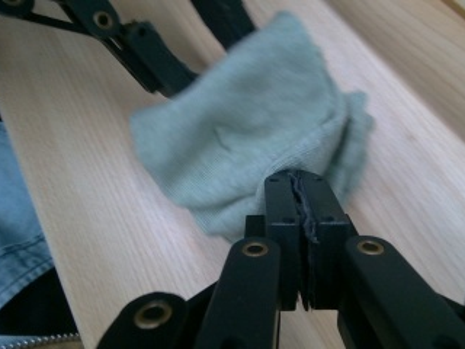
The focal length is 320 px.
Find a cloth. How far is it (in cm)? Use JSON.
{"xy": [262, 119], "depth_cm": 10.7}
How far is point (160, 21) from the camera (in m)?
0.172
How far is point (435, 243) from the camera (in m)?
0.120
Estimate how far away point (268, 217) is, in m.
0.070
